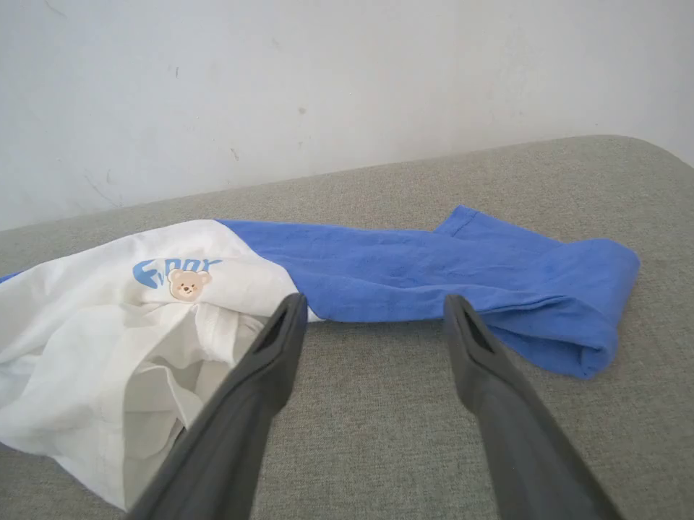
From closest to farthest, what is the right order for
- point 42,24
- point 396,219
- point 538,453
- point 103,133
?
point 538,453, point 396,219, point 42,24, point 103,133

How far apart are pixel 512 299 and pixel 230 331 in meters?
0.161

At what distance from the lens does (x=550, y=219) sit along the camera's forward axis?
0.295 meters

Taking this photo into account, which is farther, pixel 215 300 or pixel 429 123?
pixel 429 123

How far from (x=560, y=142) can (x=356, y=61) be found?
0.279 meters

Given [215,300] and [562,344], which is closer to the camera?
[562,344]

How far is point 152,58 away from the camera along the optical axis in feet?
1.588

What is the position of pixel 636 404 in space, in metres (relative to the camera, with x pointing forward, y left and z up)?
(0.176, -0.155, -0.078)

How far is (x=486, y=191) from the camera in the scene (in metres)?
0.343

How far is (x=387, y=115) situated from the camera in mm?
515

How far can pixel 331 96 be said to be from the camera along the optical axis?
1.646ft

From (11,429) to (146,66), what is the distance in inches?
18.35

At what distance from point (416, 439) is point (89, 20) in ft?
1.983

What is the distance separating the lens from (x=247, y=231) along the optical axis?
0.296m

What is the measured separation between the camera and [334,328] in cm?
24.7

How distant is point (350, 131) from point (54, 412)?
0.465 meters

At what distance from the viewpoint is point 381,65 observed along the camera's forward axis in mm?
469

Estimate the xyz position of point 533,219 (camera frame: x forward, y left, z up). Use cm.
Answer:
(29.7, -16.1, 3.5)

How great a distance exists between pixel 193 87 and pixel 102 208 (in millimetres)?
312

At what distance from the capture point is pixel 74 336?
0.224 m

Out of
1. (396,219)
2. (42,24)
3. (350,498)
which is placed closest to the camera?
(350,498)

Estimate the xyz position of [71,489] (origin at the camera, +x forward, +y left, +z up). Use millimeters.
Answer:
(210, 158, -132)

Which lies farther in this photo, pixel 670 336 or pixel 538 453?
pixel 670 336
